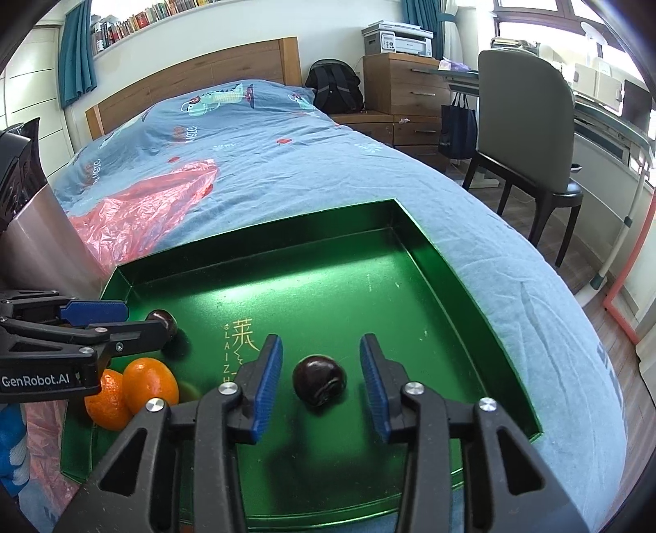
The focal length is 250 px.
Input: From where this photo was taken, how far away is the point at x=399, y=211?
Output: 8.4 in.
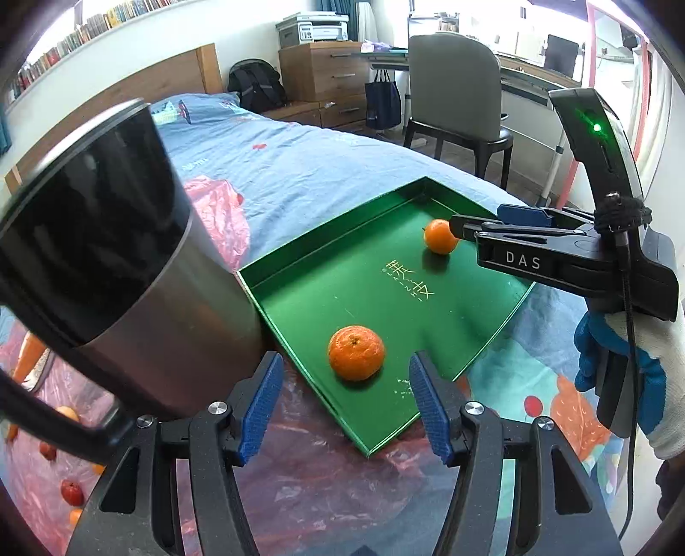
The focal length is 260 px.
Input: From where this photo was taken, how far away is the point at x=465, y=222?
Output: 7.1 in.
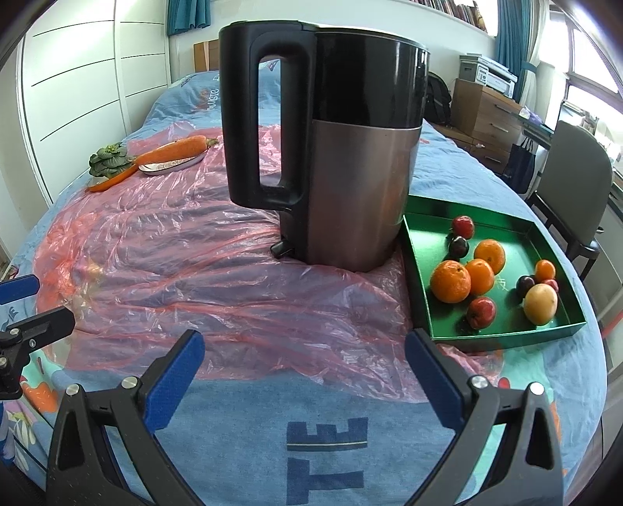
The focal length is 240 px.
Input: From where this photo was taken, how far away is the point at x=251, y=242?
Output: 10.9 in.
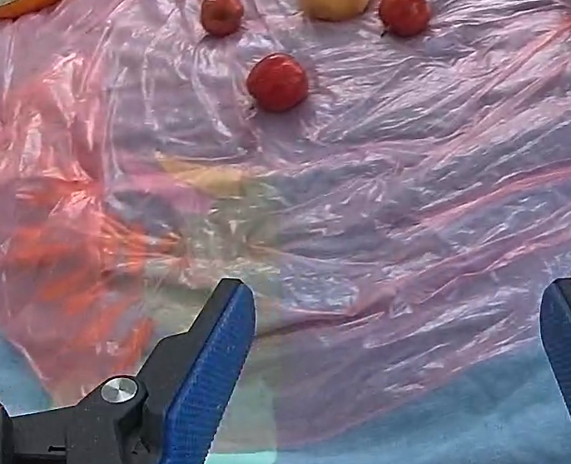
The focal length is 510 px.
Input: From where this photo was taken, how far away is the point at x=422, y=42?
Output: 11.9 in.
